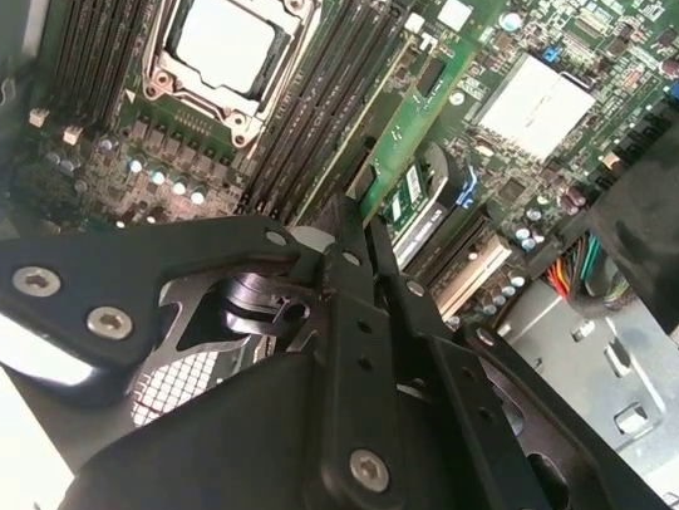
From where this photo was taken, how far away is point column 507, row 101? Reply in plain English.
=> The depth of point column 507, row 101 is 0.26 m.
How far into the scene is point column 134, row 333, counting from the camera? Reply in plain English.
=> Point column 134, row 333 appears at a camera distance of 0.07 m.
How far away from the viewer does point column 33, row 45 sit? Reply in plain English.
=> Point column 33, row 45 has a depth from the camera of 0.26 m.
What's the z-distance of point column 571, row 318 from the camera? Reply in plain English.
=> From the lens, point column 571, row 318 is about 0.29 m away.
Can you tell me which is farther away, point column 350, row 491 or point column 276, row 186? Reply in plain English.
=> Looking at point column 350, row 491 and point column 276, row 186, the one further back is point column 276, row 186.
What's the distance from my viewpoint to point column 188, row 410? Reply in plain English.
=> The camera's distance to point column 188, row 410 comes out to 0.07 m.
